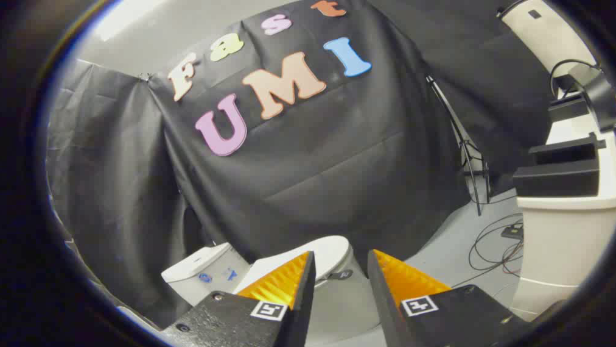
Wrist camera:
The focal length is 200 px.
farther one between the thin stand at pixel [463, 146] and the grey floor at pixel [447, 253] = the thin stand
